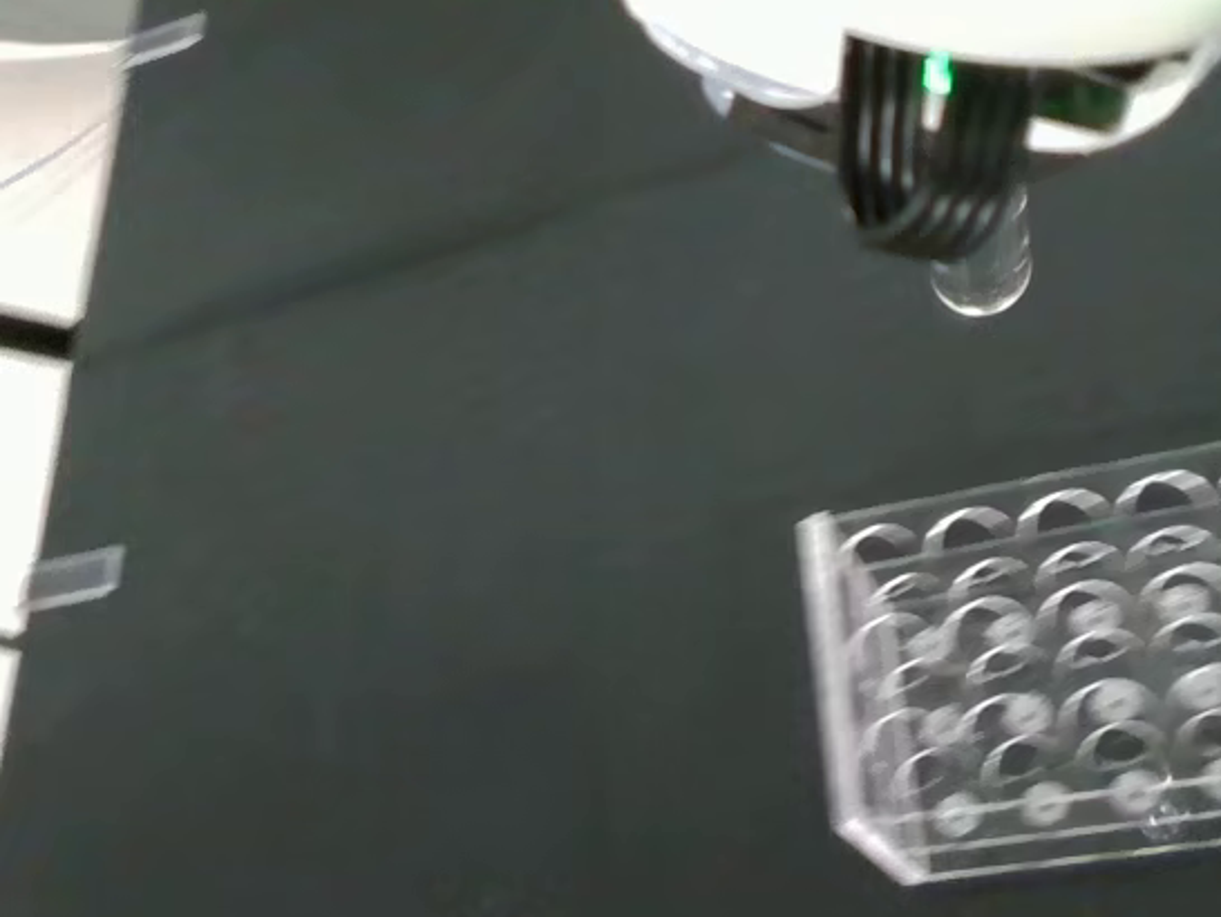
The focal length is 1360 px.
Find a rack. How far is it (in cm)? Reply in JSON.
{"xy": [1141, 656], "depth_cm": 37.9}
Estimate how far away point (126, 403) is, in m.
0.557
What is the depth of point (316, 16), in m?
0.635
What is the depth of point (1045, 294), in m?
0.444
